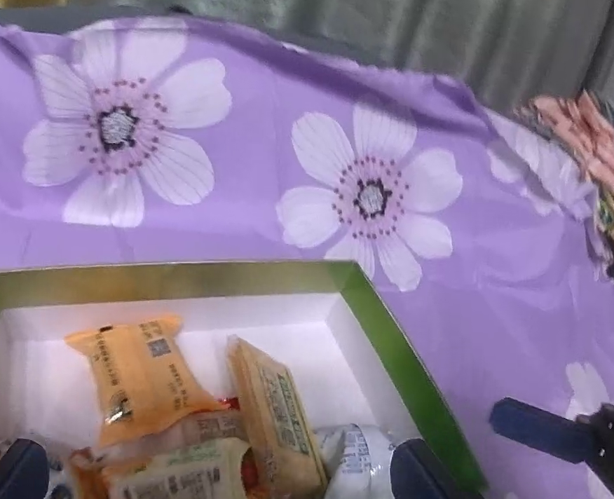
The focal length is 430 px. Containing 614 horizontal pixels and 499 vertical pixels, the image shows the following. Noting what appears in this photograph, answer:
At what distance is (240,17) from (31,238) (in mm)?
649

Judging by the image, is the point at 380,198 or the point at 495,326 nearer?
the point at 495,326

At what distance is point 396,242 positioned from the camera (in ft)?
1.68

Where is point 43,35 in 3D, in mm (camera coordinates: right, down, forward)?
(-222, -208, 306)

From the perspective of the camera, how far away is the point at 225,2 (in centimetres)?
76.1

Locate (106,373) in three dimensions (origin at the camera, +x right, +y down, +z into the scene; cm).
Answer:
(-11.8, 7.3, 22.9)

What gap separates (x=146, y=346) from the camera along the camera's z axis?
0.25m

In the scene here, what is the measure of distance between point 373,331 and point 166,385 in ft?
0.52

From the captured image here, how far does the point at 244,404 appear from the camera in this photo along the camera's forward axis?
238 mm

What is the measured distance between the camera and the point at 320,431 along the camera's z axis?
0.28 m

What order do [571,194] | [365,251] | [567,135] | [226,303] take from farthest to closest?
[567,135] → [571,194] → [365,251] → [226,303]

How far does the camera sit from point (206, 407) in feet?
0.80

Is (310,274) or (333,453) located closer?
(333,453)

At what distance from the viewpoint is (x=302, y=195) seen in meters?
0.48

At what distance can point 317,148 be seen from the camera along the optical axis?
47.9cm

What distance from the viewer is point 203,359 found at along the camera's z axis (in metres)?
0.30

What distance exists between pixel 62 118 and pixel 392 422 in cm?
38.8

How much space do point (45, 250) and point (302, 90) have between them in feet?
1.03

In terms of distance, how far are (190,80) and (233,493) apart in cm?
38.1

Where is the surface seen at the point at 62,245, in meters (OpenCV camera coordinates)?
(-0.218, -0.009, 0.344)

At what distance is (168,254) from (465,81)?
0.93 metres

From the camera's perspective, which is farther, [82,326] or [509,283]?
[509,283]

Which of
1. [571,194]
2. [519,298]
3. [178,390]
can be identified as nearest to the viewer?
[178,390]
